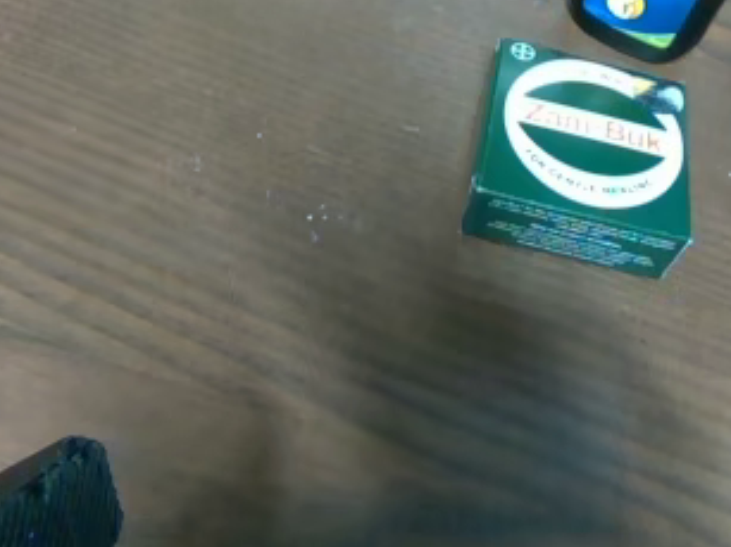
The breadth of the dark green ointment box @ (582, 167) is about 62 millimetres.
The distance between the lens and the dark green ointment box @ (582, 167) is 225 millimetres.
